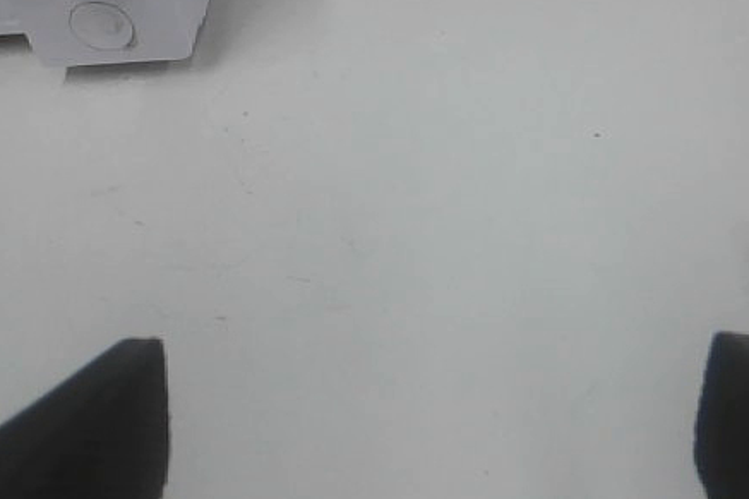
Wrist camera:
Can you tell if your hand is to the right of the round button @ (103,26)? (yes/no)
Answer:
Yes
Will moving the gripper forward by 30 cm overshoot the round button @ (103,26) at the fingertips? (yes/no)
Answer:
No
